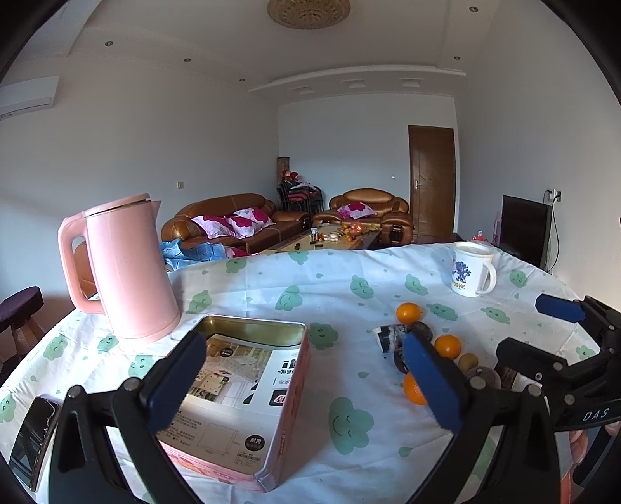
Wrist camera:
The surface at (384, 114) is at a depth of 3.54 meters.
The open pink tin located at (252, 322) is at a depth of 0.30 meters.
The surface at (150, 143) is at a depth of 2.02 meters.
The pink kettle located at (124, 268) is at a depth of 0.27 meters.
